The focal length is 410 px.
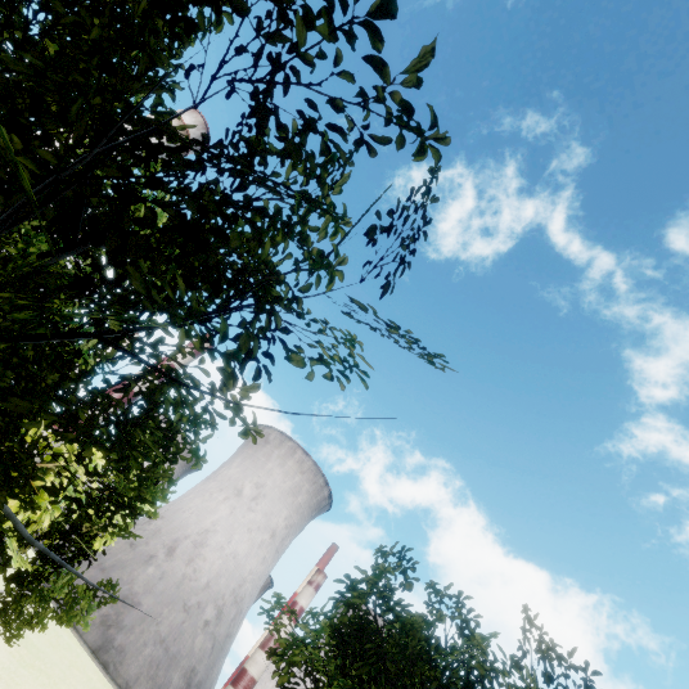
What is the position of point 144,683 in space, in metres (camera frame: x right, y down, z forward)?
(-25.96, 43.38, 52.85)

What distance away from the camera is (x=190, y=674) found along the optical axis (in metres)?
58.6

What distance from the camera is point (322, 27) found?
207cm

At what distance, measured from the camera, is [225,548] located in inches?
2735

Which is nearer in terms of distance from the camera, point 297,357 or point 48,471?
point 297,357

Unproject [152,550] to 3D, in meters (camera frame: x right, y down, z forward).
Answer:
(-30.68, 32.45, 64.36)

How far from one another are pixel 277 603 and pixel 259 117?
1035 cm

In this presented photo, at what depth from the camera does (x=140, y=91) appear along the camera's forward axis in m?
3.69

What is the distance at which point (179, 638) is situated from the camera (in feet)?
192

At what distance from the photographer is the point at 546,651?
755 centimetres

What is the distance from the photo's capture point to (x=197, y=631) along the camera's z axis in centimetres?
6116

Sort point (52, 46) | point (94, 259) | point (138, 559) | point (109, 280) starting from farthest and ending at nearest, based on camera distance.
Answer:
point (138, 559) > point (94, 259) > point (52, 46) > point (109, 280)

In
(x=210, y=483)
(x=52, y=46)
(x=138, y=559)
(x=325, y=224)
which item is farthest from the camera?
(x=210, y=483)

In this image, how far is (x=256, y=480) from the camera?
3116 inches

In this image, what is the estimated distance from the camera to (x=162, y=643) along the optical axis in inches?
2232

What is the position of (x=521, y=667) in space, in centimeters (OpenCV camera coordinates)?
(366, 678, 912)

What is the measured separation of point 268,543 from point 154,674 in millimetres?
24947

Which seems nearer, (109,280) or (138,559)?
(109,280)

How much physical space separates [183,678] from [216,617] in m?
8.33

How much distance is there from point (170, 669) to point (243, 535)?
66.8 feet

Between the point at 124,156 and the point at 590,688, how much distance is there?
1054 centimetres

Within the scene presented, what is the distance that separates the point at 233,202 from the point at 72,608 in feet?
34.1

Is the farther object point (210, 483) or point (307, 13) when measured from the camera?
point (210, 483)
